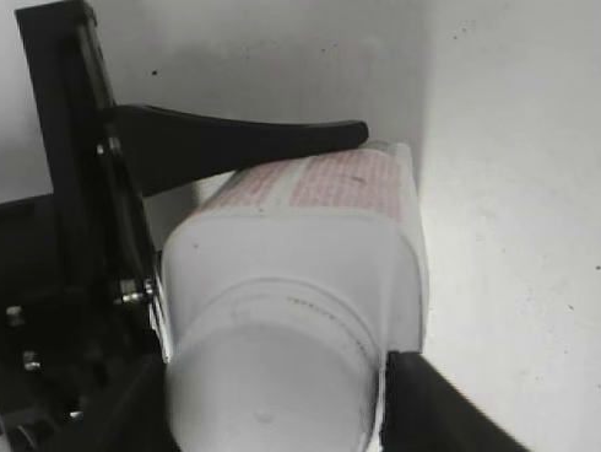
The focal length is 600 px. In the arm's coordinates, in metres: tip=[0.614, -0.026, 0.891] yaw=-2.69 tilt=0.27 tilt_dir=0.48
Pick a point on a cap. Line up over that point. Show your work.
Cap: pixel (269, 418)
Spot straight below the gripper: (276, 398)
Error right in the picture ≈ 0.003 m
Error up in the picture ≈ 0.008 m, ignoring height (the point only appears below the landing spot because of the viewpoint)
Picture right, in the arm's axes = (cos(yaw), sin(yaw)) = (cos(-2.69), sin(-2.69)) = (-0.900, -0.436)
Picture up, in the arm's axes = (-sin(yaw), cos(yaw)) = (0.436, -0.900)
Move = error right × picture right + error up × picture up = 0.003 × (-0.900, -0.436) + 0.008 × (0.436, -0.900) = (0.001, -0.009) m
Target = tip + move = (0.614, -0.026) + (0.001, -0.009) = (0.615, -0.035) m
Distance to move = √(0.001² + (-0.009)²) = 0.009 m
Lined up before the move (within 0.02 m)? 0.009 < 0.02, so yes
